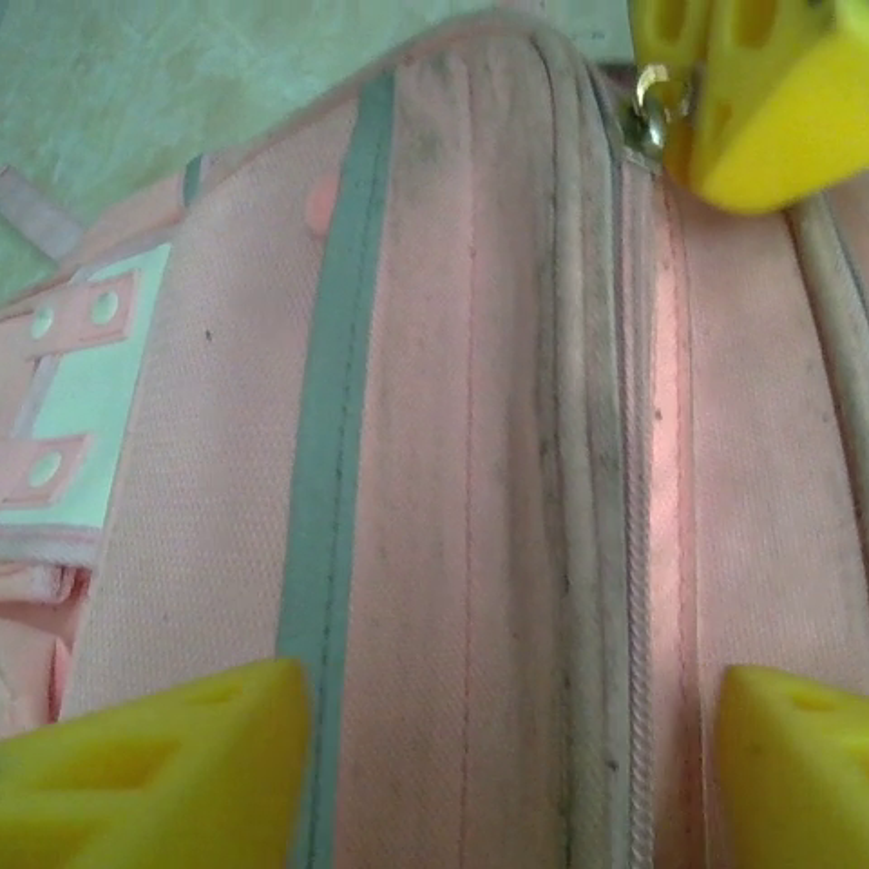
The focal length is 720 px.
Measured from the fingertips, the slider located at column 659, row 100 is 3.9 in away.
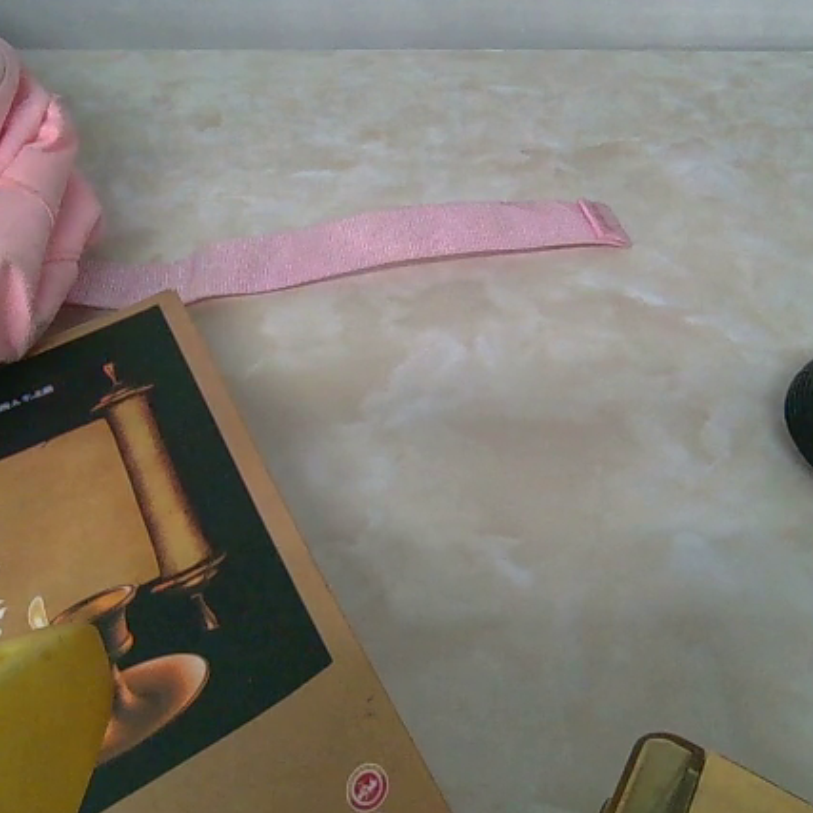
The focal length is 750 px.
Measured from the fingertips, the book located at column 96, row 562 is 4.8 in away.
